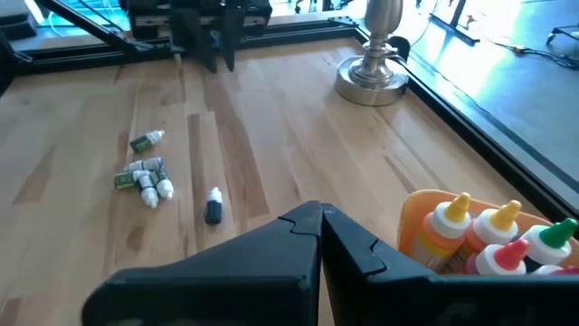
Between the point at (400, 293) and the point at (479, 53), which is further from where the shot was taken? point at (479, 53)
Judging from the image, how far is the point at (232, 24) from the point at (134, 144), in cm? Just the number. 21.7
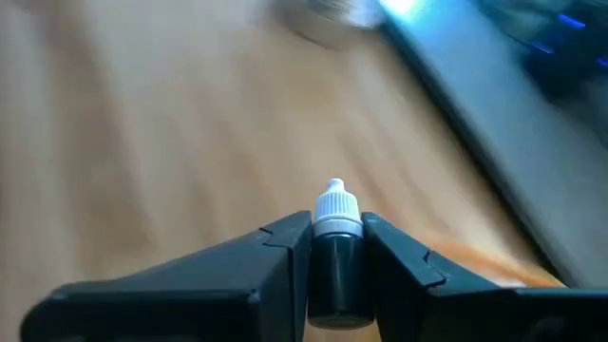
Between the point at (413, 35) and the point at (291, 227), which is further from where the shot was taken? point at (413, 35)
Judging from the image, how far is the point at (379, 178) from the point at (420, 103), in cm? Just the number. 12.4
